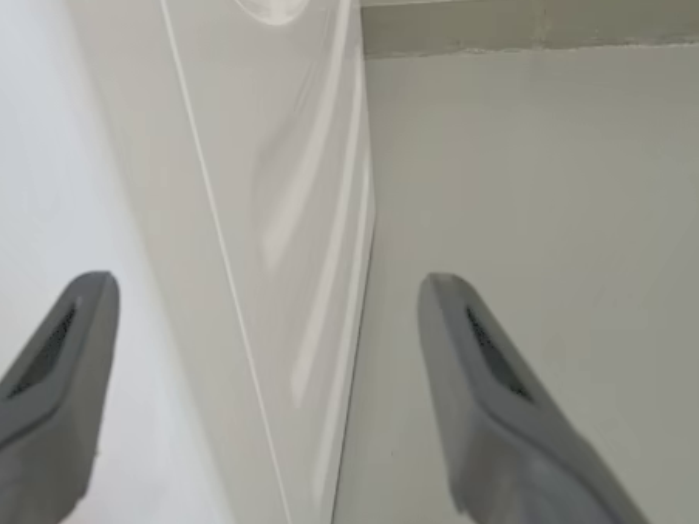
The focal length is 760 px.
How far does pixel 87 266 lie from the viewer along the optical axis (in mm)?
204

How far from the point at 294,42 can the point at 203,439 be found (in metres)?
0.209

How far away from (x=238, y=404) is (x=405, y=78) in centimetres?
79.8

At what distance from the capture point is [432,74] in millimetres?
1024

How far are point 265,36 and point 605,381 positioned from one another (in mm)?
435

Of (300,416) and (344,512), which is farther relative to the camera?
(344,512)

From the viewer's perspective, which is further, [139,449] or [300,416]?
[300,416]

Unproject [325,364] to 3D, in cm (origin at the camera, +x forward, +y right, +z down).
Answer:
(49.4, -1.8, 6.6)

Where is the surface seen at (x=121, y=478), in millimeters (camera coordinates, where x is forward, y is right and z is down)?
(279, -87, 82)

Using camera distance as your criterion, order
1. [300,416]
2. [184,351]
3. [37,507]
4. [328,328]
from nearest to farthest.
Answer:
[37,507] < [184,351] < [300,416] < [328,328]

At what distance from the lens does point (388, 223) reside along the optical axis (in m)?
0.793

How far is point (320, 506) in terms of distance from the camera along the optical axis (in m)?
0.492

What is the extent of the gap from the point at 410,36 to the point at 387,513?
692 mm

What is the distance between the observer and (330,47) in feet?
1.596

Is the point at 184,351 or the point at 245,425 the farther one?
the point at 245,425

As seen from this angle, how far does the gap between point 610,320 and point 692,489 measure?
16.2cm

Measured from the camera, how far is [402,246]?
765 mm

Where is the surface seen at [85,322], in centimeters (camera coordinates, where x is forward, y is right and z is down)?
(9.2, -3.4, 0.8)

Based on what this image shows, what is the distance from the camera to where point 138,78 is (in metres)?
0.191

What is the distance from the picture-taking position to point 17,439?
7.6 cm

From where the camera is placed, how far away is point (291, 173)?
0.374 meters

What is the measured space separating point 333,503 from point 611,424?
22.0cm

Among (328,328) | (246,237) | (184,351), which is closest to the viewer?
(184,351)
